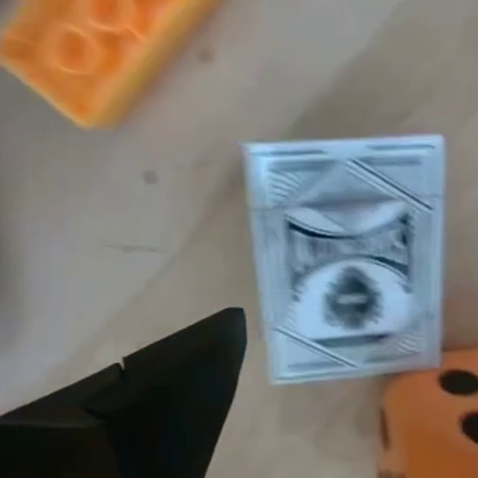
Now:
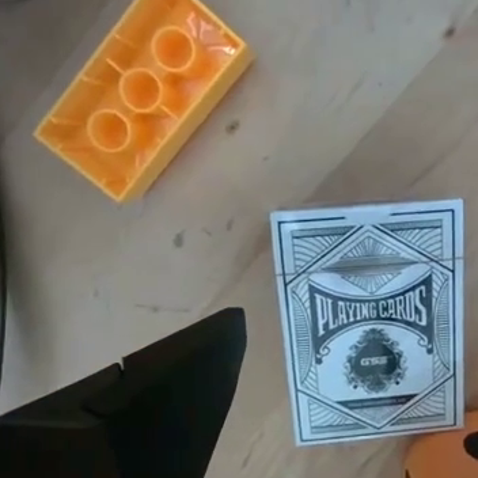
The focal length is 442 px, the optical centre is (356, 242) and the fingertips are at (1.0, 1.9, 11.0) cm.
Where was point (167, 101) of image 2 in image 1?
[134, 21]
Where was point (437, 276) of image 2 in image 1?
[416, 214]
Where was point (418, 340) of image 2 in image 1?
[397, 278]
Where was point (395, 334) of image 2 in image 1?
[374, 272]
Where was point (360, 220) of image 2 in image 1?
[339, 154]
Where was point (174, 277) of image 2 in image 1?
[145, 215]
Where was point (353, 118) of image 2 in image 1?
[333, 50]
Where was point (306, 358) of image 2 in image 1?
[283, 295]
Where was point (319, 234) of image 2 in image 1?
[297, 168]
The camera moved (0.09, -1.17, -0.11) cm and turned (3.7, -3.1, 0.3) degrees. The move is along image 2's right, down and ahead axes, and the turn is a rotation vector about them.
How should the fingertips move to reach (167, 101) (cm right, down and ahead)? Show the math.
Same point in image 1: (134, 21)
Lens distortion: small
Without the rotation = (134, 21) rotated by (-3.7, 3.1, -0.3) degrees = (168, 62)
Shift in y = 62 − 101 = -39 px
Pixels from centre = 62 − 242 = -180 px
Depth = (focal length × move down − pixels from centre × move ahead) / shift = (442 × (-1.17) − (-180) × (-0.11)) / (-39) = (-517.14 − 19.8) / (-39) = -536.94 / (-39) = 13.8 cm
Right of the camera = (x − centre x) × depth / focal length = (167 − 356) × 13.8 / 442 = -5.9 cm
Down from the camera = (y − centre y) × depth / focal length = (101 − 242) × 13.8 / 442 = -4.4 cm
From the fingertips = (right, down, depth) − fingertips = (-5.9, -4.4, 13.8) − (1.0, 1.9, 11.0) = (-6.9, -6.3, 2.8) cm
Is that point where the fingertips would close? no
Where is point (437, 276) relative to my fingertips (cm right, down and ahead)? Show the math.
Same point in image 1: (416, 214)
Lens distortion: small
Without the rotation = (416, 214) rotated by (-3.7, 3.1, -0.3) degrees = (440, 242)
Shift in y = 242 − 276 = -34 px
Pixels from centre = 242 − 242 = 0 px
Depth = (focal length × move down − pixels from centre × move ahead) / shift = (442 × (-1.17) − 0 × (-0.11)) / (-34) = (-517.14 − 0) / (-34) = -517.14 / (-34) = 15.2 cm
Right of the camera = (x − centre x) × depth / focal length = (437 − 356) × 15.2 / 442 = 2.8 cm
Down from the camera = (y − centre y) × depth / focal length = (276 − 242) × 15.2 / 442 = 1.2 cm
From the fingertips = (right, down, depth) − fingertips = (2.8, 1.2, 15.2) − (1.0, 1.9, 11.0) = (1.8, -0.7, 4.2) cm
Is that point where the fingertips would close? no
